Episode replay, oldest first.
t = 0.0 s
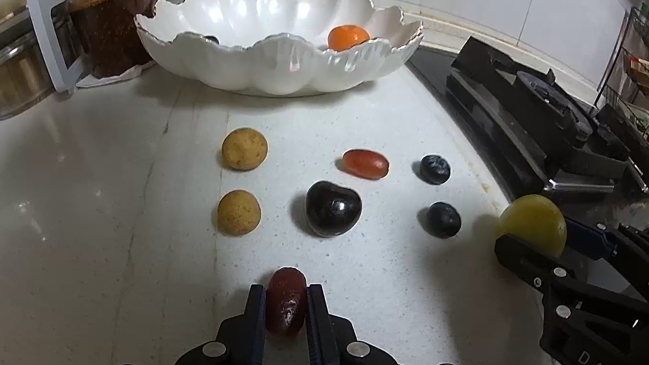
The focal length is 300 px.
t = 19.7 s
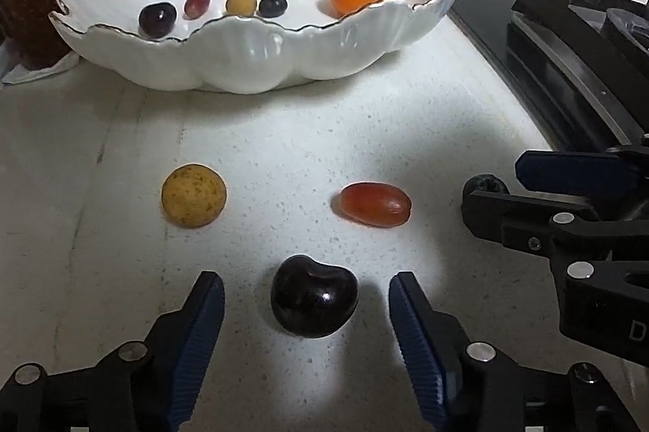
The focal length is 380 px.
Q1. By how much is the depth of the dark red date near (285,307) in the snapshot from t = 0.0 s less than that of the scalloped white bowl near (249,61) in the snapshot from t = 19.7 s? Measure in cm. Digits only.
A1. 3.9

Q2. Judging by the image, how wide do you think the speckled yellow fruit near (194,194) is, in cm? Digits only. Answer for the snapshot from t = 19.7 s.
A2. 2.8

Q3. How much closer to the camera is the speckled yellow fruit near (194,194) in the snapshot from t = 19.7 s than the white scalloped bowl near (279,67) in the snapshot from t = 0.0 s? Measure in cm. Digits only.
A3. 3.2

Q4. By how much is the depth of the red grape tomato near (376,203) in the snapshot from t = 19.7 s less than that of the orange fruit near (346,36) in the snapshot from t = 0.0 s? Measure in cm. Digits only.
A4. 10.5

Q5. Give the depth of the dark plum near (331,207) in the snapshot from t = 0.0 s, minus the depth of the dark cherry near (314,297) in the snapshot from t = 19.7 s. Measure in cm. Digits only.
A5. 2.6

